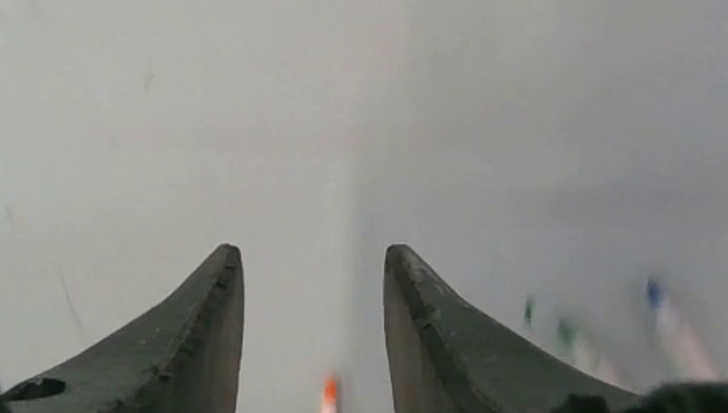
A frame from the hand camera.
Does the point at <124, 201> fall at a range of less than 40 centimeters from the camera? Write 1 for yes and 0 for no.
1
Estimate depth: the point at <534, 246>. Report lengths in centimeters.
25.2 centimeters
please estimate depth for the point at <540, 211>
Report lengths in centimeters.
24.9 centimeters
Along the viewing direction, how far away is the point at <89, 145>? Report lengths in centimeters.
21.2 centimeters
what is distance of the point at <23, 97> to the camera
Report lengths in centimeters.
20.4 centimeters
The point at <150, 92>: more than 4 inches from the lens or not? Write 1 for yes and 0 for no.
1
